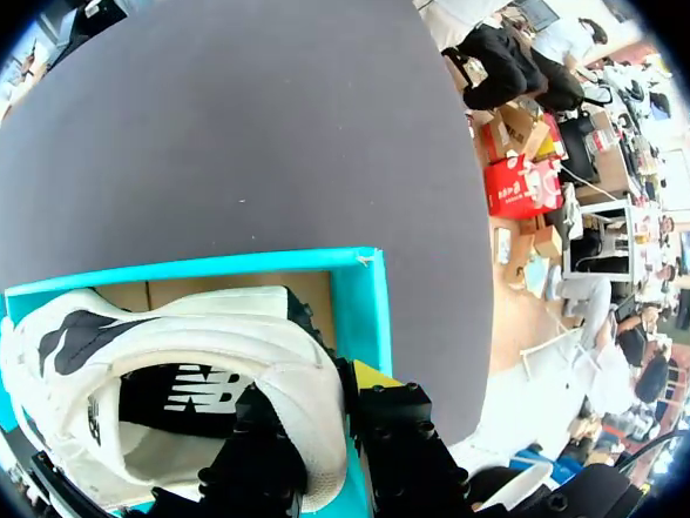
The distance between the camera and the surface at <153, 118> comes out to 22 cm.
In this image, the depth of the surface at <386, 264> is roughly 28 cm.
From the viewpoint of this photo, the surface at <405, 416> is 7 cm away.
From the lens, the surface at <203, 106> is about 23 cm away.
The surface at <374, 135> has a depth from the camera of 28 cm.
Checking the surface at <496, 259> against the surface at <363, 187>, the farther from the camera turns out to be the surface at <496, 259>.
